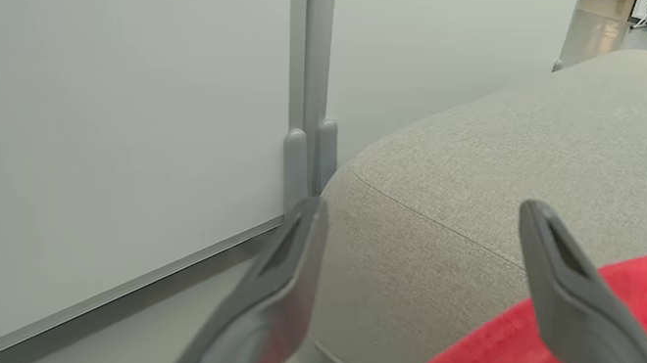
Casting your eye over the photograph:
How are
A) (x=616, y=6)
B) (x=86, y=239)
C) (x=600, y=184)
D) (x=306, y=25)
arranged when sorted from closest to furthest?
(x=600, y=184)
(x=86, y=239)
(x=306, y=25)
(x=616, y=6)

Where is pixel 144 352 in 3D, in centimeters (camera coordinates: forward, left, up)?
(67.8, 23.5, -23.0)

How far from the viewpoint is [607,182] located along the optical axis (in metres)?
0.428

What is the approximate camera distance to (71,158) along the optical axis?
1.868 feet

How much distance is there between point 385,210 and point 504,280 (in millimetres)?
131

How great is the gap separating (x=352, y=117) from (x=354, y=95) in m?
0.044

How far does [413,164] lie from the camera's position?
47.9cm

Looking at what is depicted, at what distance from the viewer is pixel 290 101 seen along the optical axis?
2.455 feet

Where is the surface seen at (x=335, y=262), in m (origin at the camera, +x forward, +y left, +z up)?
(0.492, -0.014, -0.083)

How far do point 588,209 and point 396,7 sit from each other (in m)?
0.535

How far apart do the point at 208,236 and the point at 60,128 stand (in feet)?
0.864

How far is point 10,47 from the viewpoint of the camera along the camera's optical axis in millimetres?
488

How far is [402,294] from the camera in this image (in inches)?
16.99

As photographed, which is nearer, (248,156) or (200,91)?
(200,91)

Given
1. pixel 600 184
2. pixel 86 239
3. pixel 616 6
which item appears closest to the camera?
pixel 600 184

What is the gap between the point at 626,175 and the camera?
44.1 cm

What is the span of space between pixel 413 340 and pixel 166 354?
1.265ft

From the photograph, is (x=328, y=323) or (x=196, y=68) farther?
(x=196, y=68)

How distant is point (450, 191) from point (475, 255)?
2.86 inches

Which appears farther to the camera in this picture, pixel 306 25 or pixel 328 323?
pixel 306 25

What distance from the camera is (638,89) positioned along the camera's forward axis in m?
0.681

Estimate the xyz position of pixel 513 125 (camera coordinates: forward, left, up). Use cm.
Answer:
(53.4, -22.2, 6.6)

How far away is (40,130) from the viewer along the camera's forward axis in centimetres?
53.6
